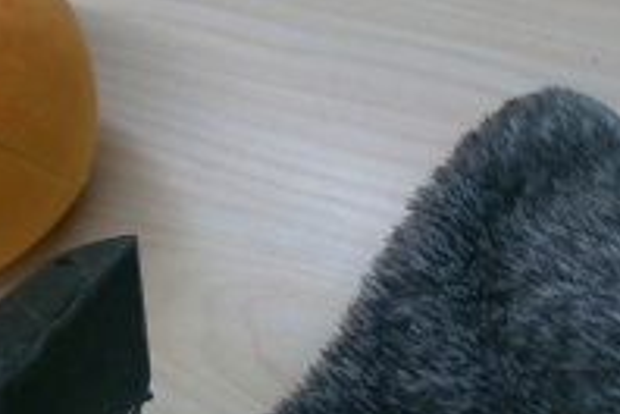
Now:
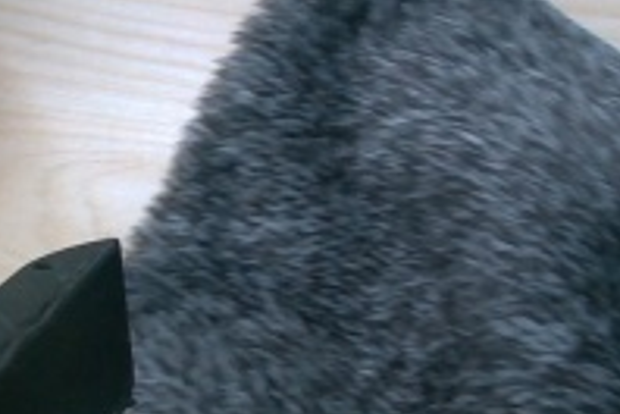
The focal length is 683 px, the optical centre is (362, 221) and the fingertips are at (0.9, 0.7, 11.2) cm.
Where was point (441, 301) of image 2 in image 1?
out of view
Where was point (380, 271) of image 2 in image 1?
out of view
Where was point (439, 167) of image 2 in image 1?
[591, 344]
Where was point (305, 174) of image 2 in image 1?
[468, 336]
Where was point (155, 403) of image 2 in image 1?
out of view
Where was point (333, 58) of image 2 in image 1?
[492, 227]
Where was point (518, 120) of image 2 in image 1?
out of view
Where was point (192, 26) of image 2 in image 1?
[344, 165]
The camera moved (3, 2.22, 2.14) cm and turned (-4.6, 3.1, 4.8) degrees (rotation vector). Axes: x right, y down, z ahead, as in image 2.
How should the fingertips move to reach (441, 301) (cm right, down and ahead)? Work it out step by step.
In image 1: out of view, so can't triangulate
Estimated depth ≈ 13.5 cm
Right of the camera = (x - centre x) · depth / focal length = (441 - 362) · 13.5 / 683 = 1.6 cm
Down from the camera = (y - centre y) · depth / focal length = (301 - 221) · 13.5 / 683 = 1.6 cm
From the fingertips = (right, down, depth) - fingertips = (1.6, 1.6, 13.5) - (0.9, 0.7, 11.2) = (0.7, 0.9, 2.3) cm
Between the fingers? no
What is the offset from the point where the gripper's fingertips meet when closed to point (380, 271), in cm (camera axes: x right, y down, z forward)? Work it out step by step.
In image 1: out of view, so can't triangulate
Estimated depth ≈ 14.7 cm
Right of the camera = (x - centre x) · depth / focal length = (380 - 362) · 14.7 / 683 = 0.4 cm
Down from the camera = (y - centre y) · depth / focal length = (271 - 221) · 14.7 / 683 = 1.1 cm
From the fingertips = (right, down, depth) - fingertips = (0.4, 1.1, 14.7) - (0.9, 0.7, 11.2) = (-0.5, 0.4, 3.5) cm
Between the fingers? no
